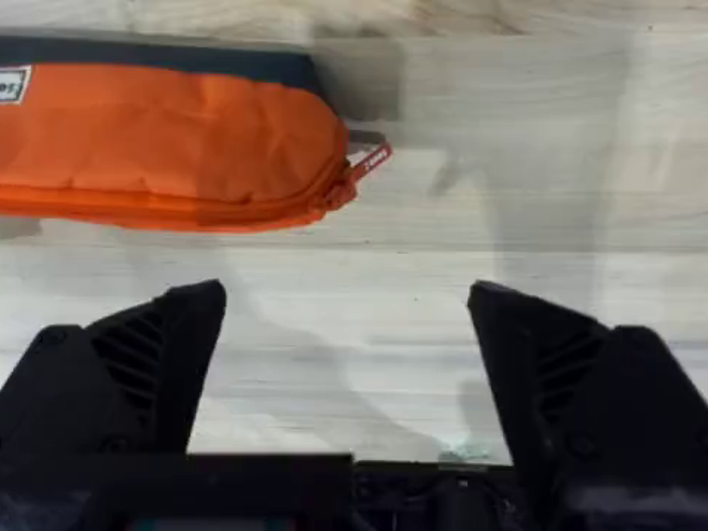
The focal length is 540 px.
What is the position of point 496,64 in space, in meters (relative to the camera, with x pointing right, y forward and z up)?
(0.074, 0.282, 0.106)

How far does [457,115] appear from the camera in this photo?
0.301m

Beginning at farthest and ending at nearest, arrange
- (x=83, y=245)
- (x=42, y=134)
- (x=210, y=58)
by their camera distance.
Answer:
(x=83, y=245), (x=210, y=58), (x=42, y=134)

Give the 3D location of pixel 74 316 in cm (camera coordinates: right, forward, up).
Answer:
(-21.8, 41.7, -4.0)

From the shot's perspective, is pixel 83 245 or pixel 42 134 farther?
pixel 83 245

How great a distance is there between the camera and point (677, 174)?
0.315 metres

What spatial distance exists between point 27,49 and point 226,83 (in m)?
0.114

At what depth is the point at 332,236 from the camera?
0.357m

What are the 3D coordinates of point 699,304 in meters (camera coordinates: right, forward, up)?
(0.236, 0.373, -0.027)

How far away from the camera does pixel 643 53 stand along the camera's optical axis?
0.275 meters

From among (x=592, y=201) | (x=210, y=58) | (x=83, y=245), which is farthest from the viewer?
(x=83, y=245)

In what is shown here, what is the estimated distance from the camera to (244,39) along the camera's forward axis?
0.923 ft

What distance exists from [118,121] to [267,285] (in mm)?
169

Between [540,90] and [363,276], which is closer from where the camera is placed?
[540,90]

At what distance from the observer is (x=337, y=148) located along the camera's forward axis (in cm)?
26.7

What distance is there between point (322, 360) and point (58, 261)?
20.8 cm

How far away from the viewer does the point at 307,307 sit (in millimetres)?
397

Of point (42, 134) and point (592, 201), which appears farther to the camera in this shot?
point (592, 201)

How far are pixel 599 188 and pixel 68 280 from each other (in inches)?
14.48

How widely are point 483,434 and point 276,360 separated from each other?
0.194 metres

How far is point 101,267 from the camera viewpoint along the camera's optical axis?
0.385m

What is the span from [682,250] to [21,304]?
47.1cm

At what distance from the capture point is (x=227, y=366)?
0.443m
